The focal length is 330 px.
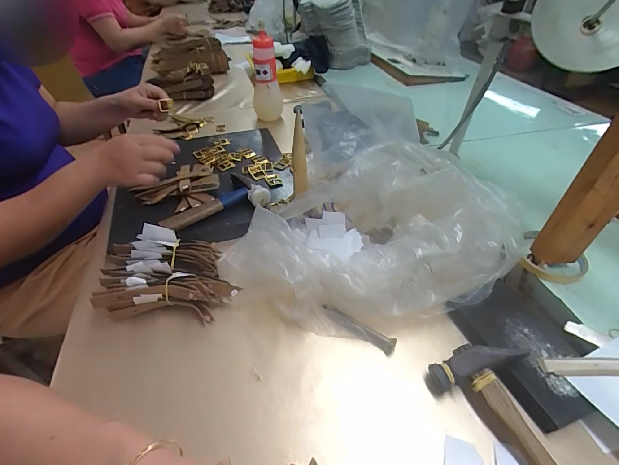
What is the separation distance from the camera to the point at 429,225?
1.195 feet

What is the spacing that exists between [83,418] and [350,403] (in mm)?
227

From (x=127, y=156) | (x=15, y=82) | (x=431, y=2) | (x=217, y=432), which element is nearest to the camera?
(x=217, y=432)

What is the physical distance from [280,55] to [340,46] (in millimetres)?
167

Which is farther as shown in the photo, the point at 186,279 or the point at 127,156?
the point at 127,156

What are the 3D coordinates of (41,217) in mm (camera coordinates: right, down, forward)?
(-373, -20, 458)

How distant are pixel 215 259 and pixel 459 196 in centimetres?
32.6

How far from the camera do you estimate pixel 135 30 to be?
1375mm

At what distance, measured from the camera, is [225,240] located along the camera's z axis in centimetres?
49.2

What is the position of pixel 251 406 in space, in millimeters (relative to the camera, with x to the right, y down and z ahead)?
(-57, 172, 325)

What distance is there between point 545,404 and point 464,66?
0.94m

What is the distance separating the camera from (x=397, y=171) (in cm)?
41.5

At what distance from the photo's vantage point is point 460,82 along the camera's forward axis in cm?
87.2

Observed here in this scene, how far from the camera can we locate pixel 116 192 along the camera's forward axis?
0.52 meters

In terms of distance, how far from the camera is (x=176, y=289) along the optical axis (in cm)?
39.1

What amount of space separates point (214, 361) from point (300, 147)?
287 mm

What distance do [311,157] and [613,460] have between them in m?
0.48

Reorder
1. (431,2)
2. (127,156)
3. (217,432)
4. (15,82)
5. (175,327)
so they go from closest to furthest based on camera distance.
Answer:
(217,432) → (175,327) → (127,156) → (15,82) → (431,2)

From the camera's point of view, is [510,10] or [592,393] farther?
[510,10]

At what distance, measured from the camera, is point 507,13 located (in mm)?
418

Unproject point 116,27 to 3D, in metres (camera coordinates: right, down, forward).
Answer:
(-0.708, -0.753, 1.207)

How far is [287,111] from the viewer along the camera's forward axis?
2.951 feet

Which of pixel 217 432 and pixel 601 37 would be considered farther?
pixel 601 37
